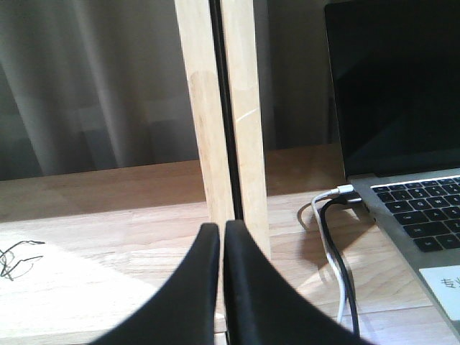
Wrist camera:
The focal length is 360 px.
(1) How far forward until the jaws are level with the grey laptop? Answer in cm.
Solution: 34.5
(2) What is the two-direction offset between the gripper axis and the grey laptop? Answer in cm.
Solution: 21.4 to the right, 3.4 up
